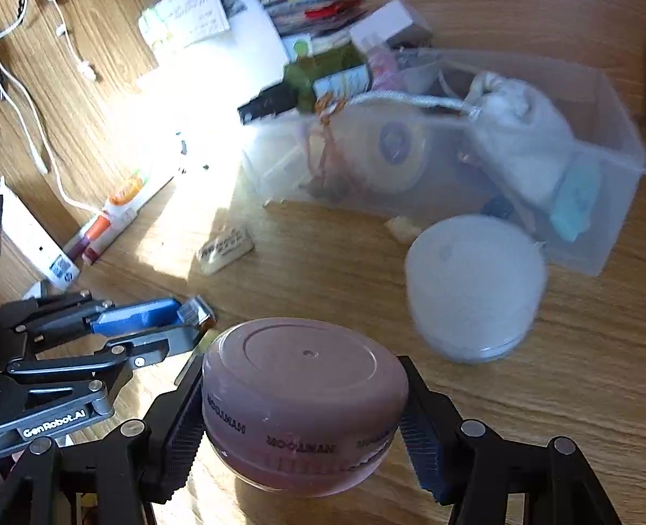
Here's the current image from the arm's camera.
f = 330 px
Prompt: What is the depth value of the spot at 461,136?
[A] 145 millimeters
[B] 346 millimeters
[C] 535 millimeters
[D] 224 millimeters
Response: A

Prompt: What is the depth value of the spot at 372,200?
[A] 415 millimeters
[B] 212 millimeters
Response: B

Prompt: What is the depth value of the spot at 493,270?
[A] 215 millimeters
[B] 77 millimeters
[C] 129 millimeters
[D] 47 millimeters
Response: C

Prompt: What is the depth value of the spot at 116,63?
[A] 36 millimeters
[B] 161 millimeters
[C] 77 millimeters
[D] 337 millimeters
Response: D

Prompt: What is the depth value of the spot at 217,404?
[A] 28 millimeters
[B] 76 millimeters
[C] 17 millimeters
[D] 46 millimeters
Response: B

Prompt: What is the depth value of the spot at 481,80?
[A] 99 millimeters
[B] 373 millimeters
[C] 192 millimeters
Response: C

